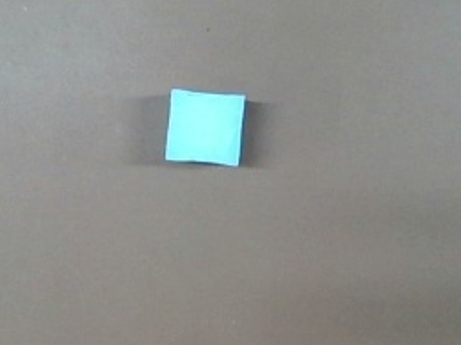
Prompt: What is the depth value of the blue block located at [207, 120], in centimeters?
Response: ~56.9cm.

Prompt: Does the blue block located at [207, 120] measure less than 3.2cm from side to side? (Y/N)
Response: N.

